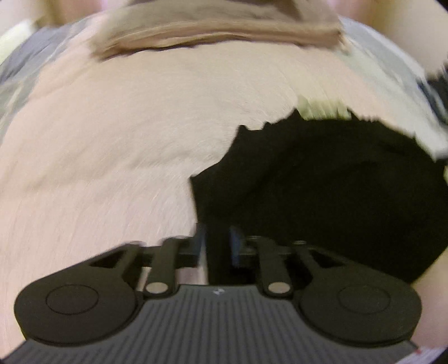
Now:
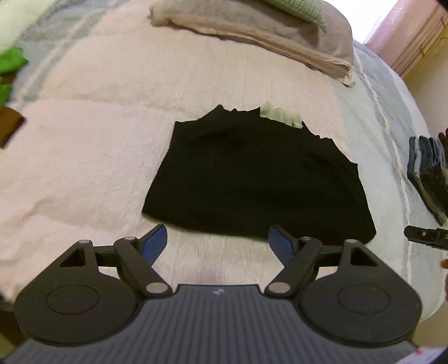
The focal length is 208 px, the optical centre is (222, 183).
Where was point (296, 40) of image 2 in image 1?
[278, 18]
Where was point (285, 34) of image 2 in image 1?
[262, 14]
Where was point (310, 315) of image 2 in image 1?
on the gripper
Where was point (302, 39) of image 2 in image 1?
[283, 15]
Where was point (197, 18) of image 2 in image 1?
[151, 30]
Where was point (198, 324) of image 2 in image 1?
on the gripper
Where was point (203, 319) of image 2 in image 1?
on the gripper
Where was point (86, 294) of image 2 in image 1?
on the gripper
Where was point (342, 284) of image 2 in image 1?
on the gripper
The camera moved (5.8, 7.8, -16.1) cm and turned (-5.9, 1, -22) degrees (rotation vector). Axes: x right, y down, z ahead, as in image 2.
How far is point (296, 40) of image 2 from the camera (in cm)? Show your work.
Match in image 1: (278, 18)
Lens distortion: too large to triangulate
Estimated depth ≈ 54.3 cm
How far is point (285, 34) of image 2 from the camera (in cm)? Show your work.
Match in image 1: (262, 14)
Lens distortion: too large to triangulate
Estimated depth ≈ 52.9 cm
